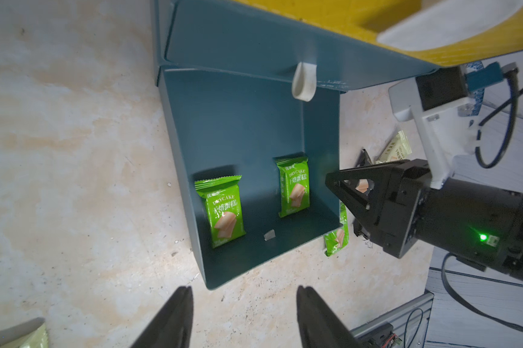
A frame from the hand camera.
tool tip to the green cookie packet at x=219, y=192: 0.127 m
